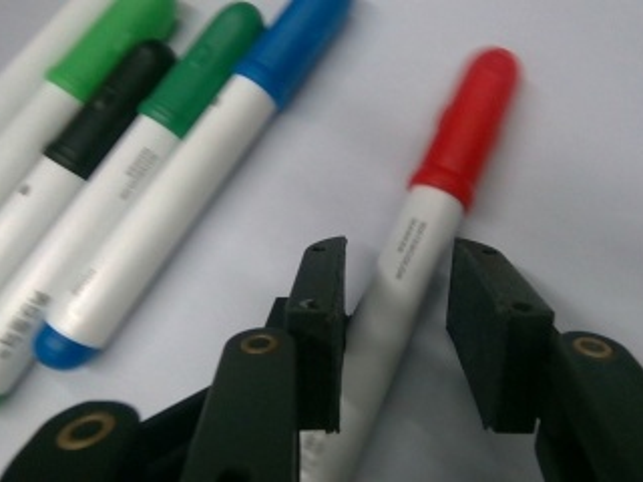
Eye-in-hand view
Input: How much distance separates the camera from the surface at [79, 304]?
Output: 111 mm
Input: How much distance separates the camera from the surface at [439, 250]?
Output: 103 mm
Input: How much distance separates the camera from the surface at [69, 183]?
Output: 123 mm
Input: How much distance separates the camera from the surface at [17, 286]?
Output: 115 mm
